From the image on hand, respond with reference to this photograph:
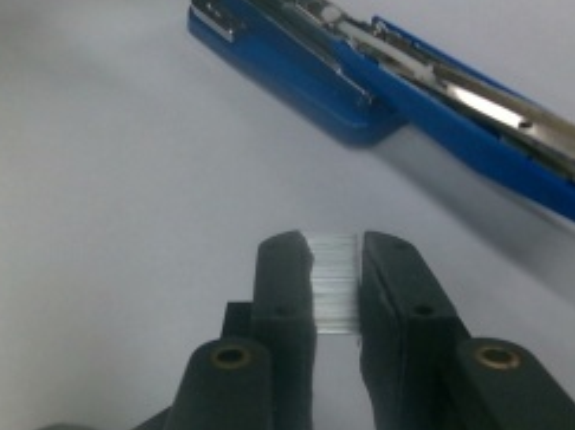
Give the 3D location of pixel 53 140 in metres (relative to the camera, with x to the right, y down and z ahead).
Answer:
(-0.104, -0.033, 0.229)

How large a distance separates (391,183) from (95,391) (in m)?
0.13

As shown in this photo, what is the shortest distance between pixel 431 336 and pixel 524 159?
4.07 inches

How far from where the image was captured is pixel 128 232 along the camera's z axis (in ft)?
0.64

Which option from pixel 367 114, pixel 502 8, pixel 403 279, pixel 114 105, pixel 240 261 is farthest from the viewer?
pixel 502 8

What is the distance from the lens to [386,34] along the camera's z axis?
8.00 inches

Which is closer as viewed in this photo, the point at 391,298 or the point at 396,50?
the point at 391,298

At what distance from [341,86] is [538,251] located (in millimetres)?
97

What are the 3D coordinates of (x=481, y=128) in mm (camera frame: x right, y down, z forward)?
(63, -28, 167)

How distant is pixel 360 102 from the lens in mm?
206

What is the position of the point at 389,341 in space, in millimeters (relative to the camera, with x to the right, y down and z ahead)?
(16, 19, 78)

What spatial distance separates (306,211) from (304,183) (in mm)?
14

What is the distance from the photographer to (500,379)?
0.209 feet

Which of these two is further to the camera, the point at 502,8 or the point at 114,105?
the point at 502,8

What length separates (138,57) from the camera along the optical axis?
10.30 inches

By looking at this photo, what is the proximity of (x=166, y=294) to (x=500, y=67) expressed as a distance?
17.7 cm

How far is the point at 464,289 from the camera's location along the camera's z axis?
168mm

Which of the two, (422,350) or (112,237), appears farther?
(112,237)

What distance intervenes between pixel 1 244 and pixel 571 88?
0.24 metres

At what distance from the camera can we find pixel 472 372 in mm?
65

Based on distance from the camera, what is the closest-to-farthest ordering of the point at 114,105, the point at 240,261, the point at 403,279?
the point at 403,279 < the point at 240,261 < the point at 114,105

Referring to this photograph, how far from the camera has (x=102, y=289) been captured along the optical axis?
0.18 meters

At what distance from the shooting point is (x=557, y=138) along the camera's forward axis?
15.4 centimetres
